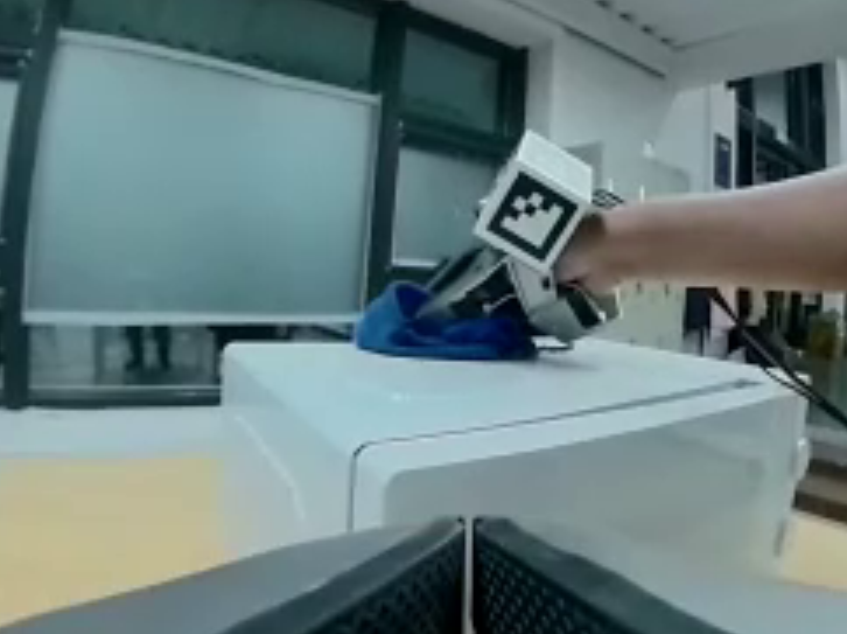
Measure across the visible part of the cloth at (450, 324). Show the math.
Real size ≈ 15.1 cm
Endpoints: (363, 317), (531, 331)
Size in pixels = √((531 − 363)² + (331 − 317)²) = 169 px
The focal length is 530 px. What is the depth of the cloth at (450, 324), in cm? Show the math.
Distance from the camera = focal length × real size ÷ size in pixels = 530 × 15.1 ÷ 169 = 47.4 cm
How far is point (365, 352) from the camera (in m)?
0.459
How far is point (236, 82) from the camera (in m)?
2.485
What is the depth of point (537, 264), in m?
0.398
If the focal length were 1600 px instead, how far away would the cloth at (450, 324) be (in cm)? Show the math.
Distance from the camera = focal length × real size ÷ size in pixels = 1600 × 15.1 ÷ 169 = 143.0 cm
